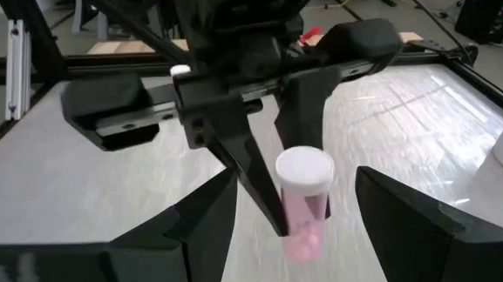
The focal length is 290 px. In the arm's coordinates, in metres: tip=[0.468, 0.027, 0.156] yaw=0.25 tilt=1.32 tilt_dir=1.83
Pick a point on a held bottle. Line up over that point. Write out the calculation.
Held bottle: pixel (302, 200)
Going straight down, the gripper lands at: (302, 193)
Error right in the picture ≈ 0.001 m
Error up in the picture ≈ 0.006 m, after correcting for the viewing angle (in raw pixels, the point is below the landing spot)
Picture right, in the arm's axes = (cos(yaw), sin(yaw)) = (cos(0.25), sin(0.25)) = (0.969, 0.247)
Picture up, in the arm's axes = (-sin(yaw), cos(yaw)) = (-0.247, 0.969)
Move = error right × picture right + error up × picture up = 0.001 × (0.969, 0.247) + 0.006 × (-0.247, 0.969) = (-0.001, 0.006) m
Goal = tip + move = (0.468, 0.027) + (-0.001, 0.006) = (0.467, 0.033) m
Length of the move = √((-0.001)² + 0.006²) = 0.006 m
Lined up already (within 0.02 m)? 0.006 < 0.02, so yes
